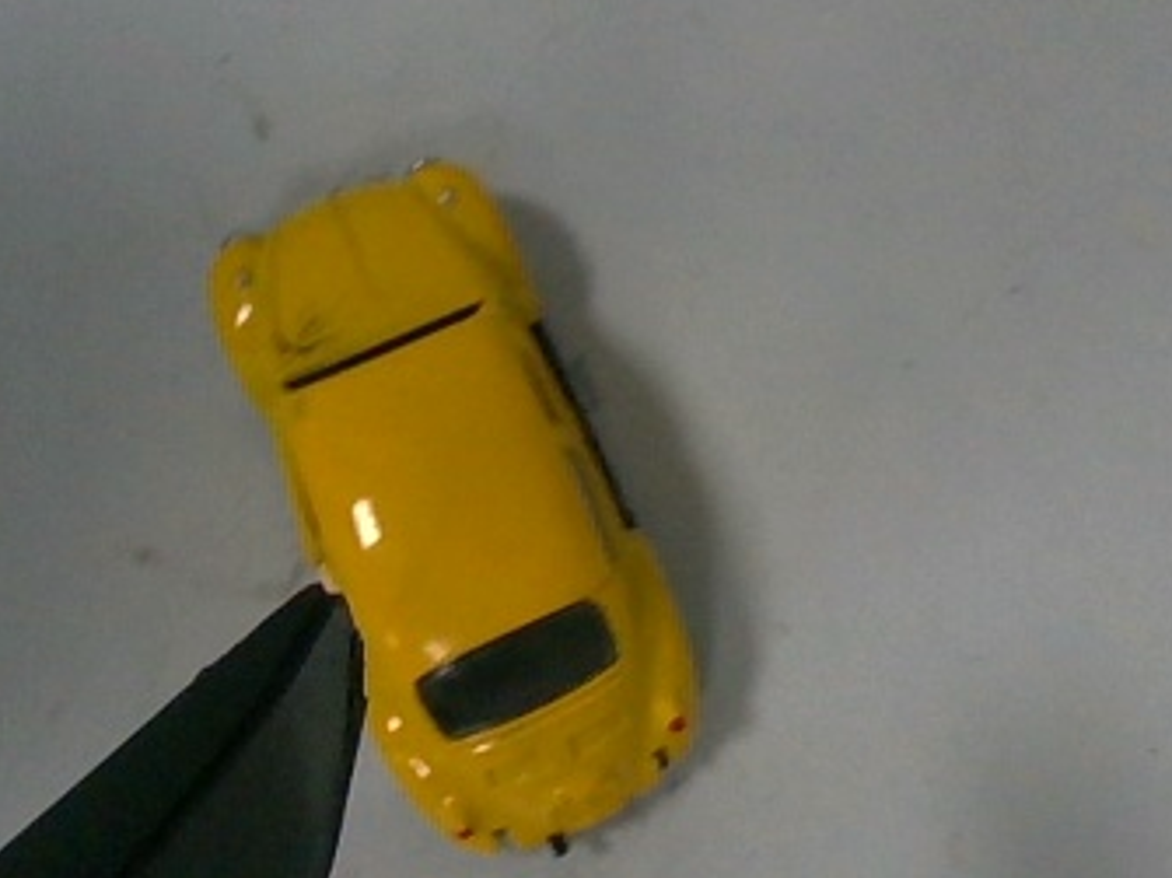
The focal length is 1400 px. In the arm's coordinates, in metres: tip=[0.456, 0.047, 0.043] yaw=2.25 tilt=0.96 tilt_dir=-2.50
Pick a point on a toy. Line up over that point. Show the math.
Toy: pixel (460, 512)
Spot straight below the gripper: (749, 767)
Gap right in the image ≈ -0.041 m
Gap up in the image ≈ 0.027 m
Image right, in the arm's axes = (cos(yaw), sin(yaw)) = (cos(2.25), sin(2.25)) = (-0.628, 0.778)
Image up, in the arm's axes = (-sin(yaw), cos(yaw)) = (-0.778, -0.628)
Move = gap right × image right + gap up × image up = -0.041 × (-0.628, 0.778) + 0.027 × (-0.778, -0.628) = (0.005, -0.049) m
New position = tip + move = (0.456, 0.047) + (0.005, -0.049) = (0.461, -0.002) m
Length of the move = √(0.005² + (-0.049)²) = 0.049 m
Lined up to begin with (within 0.02 m)? 0.049 ≥ 0.02, so no
